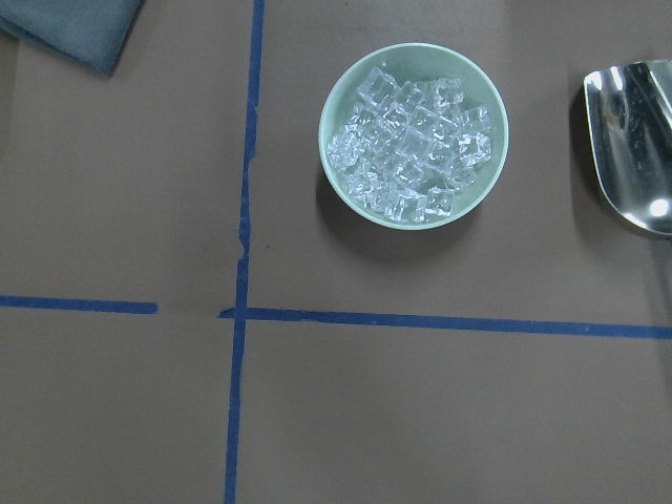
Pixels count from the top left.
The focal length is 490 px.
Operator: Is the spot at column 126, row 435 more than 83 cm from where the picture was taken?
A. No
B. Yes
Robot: A.
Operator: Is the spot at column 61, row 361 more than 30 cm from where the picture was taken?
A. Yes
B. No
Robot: A.
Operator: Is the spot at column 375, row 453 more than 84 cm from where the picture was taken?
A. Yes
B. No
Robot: B.
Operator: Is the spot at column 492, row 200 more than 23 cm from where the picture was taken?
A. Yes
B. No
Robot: A.
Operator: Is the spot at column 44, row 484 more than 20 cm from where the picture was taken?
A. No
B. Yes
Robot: B.
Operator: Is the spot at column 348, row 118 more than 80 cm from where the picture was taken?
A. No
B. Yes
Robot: A.
